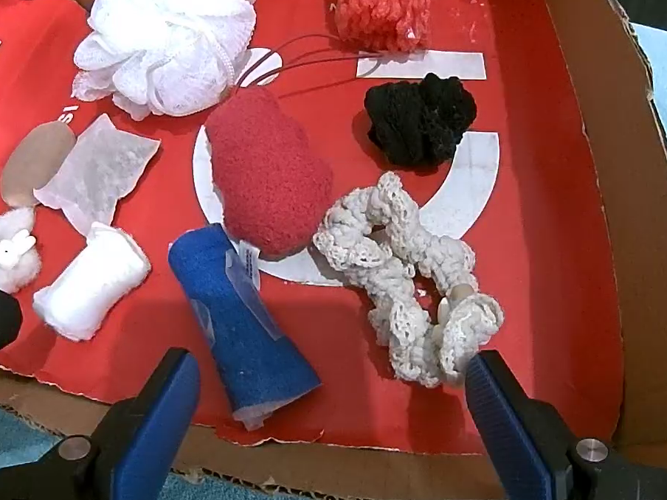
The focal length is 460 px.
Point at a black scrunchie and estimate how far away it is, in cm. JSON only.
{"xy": [420, 123], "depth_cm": 16.5}
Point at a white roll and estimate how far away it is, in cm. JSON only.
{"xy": [91, 282], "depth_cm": 15.8}
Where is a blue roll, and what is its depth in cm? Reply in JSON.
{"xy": [246, 322], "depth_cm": 14.8}
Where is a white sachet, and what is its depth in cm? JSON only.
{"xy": [102, 175], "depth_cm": 18.9}
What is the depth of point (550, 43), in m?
0.182
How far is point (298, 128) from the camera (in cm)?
17.2
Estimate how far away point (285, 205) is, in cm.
15.7
